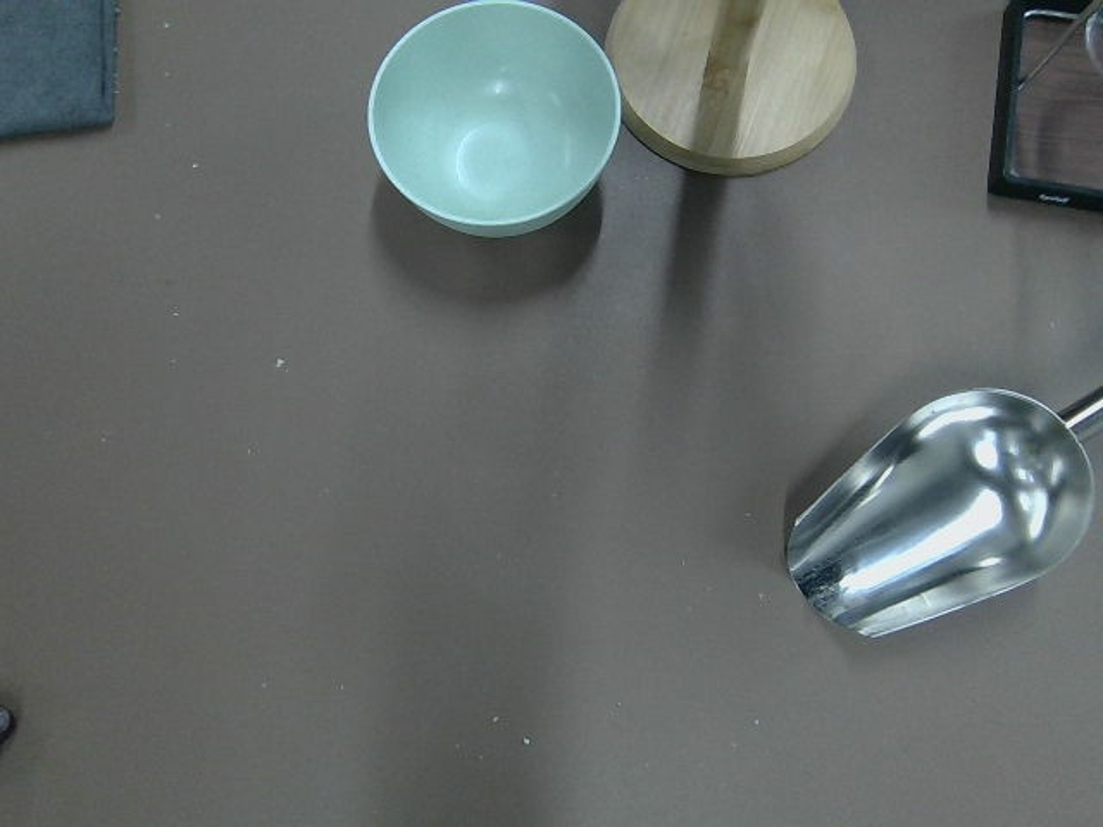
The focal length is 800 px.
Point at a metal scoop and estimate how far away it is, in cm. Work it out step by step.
Pixel: (945, 512)
Endpoints: (918, 410), (989, 597)
Size in pixels = √((989 − 918)² + (597 − 410)²) = 200 px
Real size ≈ 9.7 cm
Distance = focal length × real size ÷ size in pixels = 800 × 9.7 ÷ 200 = 38.8 cm
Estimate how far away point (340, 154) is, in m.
0.483
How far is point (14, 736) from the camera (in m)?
0.416
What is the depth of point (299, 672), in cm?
42.0
